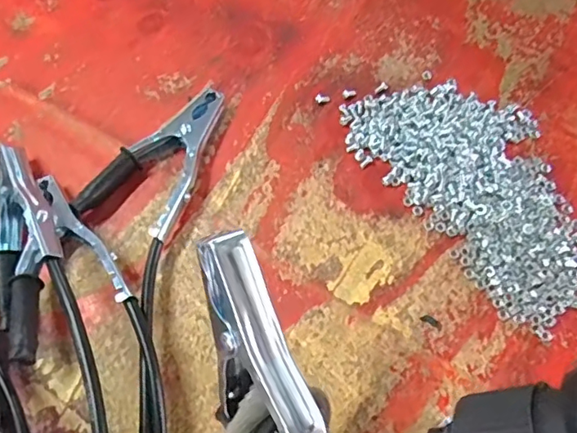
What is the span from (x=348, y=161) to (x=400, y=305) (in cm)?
12.4

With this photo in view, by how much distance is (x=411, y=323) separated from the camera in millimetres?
385

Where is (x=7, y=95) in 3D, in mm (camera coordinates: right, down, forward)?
(-254, -109, 478)

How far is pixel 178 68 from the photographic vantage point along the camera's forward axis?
18.94 inches

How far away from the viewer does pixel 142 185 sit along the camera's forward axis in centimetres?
43.7

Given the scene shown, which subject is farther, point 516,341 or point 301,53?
point 301,53

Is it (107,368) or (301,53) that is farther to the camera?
(301,53)

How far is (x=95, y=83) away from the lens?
477mm

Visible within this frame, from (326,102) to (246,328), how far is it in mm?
284

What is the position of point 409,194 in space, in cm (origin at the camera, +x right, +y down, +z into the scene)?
(9.5, -1.8, 41.8)

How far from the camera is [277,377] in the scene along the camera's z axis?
217mm

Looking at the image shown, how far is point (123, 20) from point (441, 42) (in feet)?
0.97

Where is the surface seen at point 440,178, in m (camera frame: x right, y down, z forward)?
(0.118, -0.030, 0.413)

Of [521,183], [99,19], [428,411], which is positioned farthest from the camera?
[99,19]

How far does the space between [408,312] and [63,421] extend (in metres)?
0.26

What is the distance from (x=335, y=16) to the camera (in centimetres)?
49.4

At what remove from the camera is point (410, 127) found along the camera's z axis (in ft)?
1.41

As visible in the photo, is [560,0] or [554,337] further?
[560,0]

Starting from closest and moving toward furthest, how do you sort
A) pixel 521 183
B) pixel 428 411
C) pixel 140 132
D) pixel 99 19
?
1. pixel 428 411
2. pixel 521 183
3. pixel 140 132
4. pixel 99 19

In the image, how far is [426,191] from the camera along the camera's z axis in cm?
41.2

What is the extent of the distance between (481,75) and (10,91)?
0.42m

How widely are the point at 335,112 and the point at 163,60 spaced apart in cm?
16.7

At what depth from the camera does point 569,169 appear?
0.42 metres
